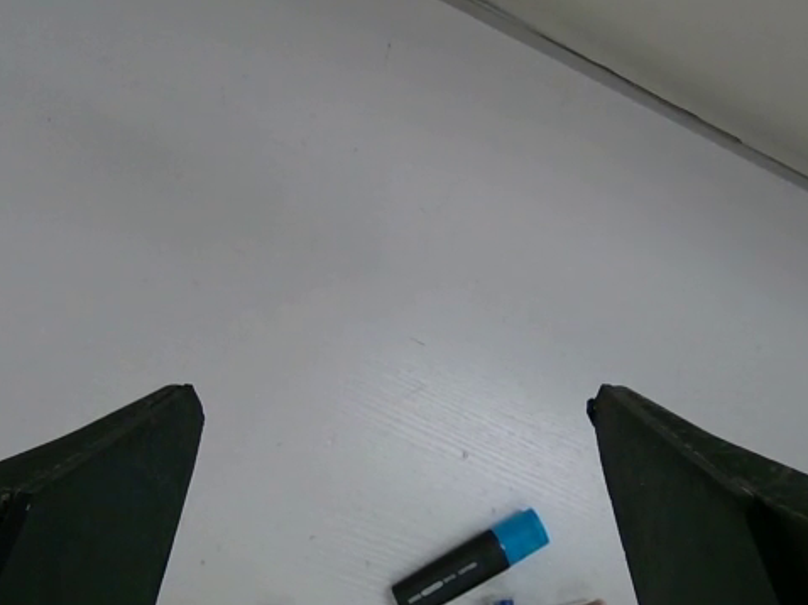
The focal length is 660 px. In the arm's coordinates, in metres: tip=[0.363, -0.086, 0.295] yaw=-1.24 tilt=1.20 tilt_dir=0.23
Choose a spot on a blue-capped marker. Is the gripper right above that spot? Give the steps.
Blue-capped marker: at (491, 553)
Spot straight below the gripper: (295, 482)
Offset right in the image ≈ 0.123 m
Offset up in the image ≈ -0.043 m
Image right, in the arm's axes = (cos(yaw), sin(yaw)) = (cos(-1.24), sin(-1.24)) = (0.325, -0.946)
Image up, in the arm's axes = (-sin(yaw), cos(yaw)) = (0.946, 0.325)
Move = offset right × image right + offset up × image up = 0.123 × (0.325, -0.946) + (-0.043) × (0.946, 0.325) = (-0.001, -0.130) m
New position = tip + move = (0.363, -0.086) + (-0.001, -0.130) = (0.362, -0.216) m
Length of the move = √((-0.001)² + (-0.130)²) = 0.130 m
Lined up (within 0.02 m)? 0.130 ≥ 0.02, so no
